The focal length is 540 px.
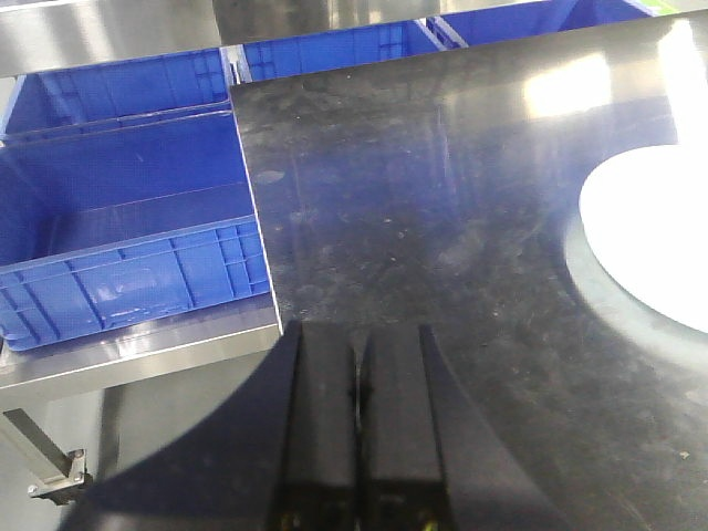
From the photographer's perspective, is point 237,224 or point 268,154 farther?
point 237,224

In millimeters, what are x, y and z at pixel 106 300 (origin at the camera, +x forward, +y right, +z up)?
(789, -336, -86)

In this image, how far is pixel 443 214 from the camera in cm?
37.4

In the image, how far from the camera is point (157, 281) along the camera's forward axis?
792mm

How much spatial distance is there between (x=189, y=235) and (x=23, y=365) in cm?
31.3

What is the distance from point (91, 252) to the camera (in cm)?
72.9

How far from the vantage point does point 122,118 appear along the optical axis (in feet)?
3.331

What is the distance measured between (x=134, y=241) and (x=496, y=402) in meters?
0.593

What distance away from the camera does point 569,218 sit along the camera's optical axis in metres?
0.366

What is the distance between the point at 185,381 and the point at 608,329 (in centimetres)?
107.1

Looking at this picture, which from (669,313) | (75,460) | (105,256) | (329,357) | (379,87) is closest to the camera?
(329,357)

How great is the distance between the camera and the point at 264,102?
487 millimetres

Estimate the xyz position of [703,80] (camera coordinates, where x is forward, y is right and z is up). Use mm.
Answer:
(491, 324, 143)

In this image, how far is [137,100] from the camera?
1315 millimetres

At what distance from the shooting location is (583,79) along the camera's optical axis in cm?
49.7

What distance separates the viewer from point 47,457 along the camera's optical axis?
909 mm

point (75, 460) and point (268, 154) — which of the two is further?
point (75, 460)

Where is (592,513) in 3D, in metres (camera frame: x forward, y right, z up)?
(0.233, 0.107, -0.116)

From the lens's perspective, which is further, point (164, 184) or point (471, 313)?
point (164, 184)

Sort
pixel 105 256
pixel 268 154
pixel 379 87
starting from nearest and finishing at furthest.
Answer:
1. pixel 268 154
2. pixel 379 87
3. pixel 105 256

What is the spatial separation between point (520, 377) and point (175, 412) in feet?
3.376

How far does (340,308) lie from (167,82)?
1.159 metres

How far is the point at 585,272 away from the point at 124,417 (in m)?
1.083
